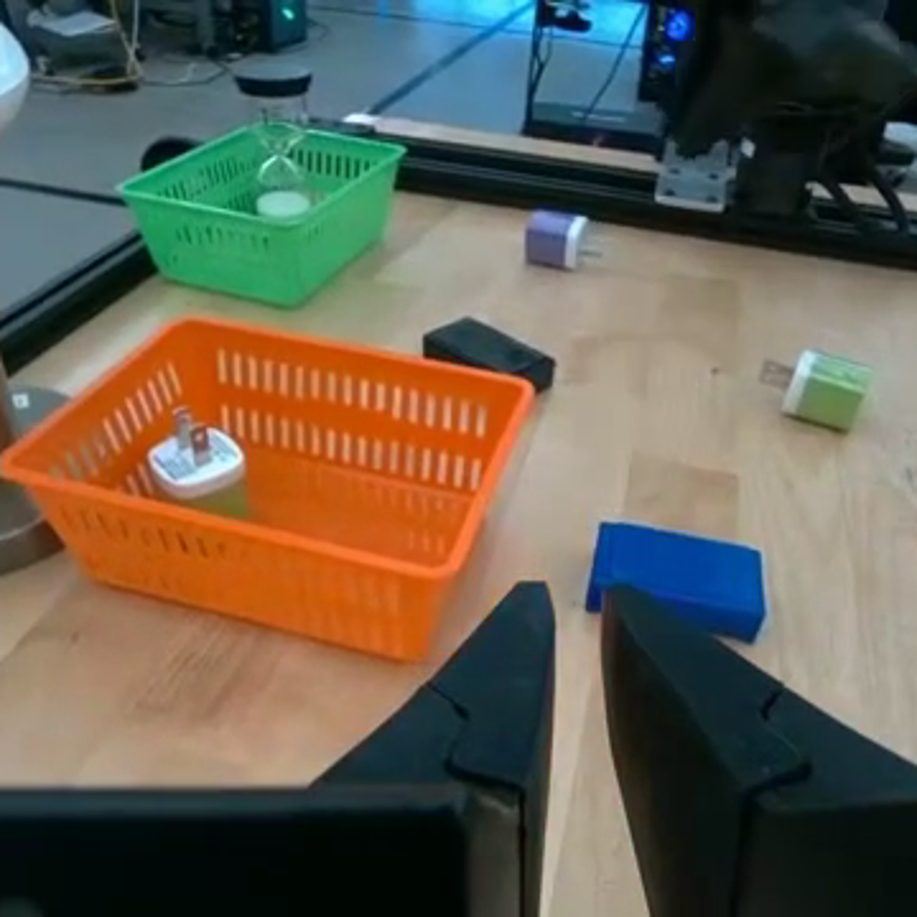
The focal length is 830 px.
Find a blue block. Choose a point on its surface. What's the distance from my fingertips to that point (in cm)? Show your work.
Where the fingertips would meet: pixel (575, 613), depth ≈ 11.0 cm
Blue block: pixel (678, 574), depth ≈ 29.7 cm
Ahead = object depth - fingertip depth = 29.7 - 11.0 = 18.7 cm
Right of the fingertips ≈ 5.5 cm
Down from the fingertips ≈ 1.9 cm
Distance = √(ahead² + right² + down²) = √(18.7² + 5.5² + 1.9²) = 19.6 cm
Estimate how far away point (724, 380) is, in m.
0.437
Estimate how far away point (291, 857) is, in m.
0.036
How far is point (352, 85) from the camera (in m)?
3.506
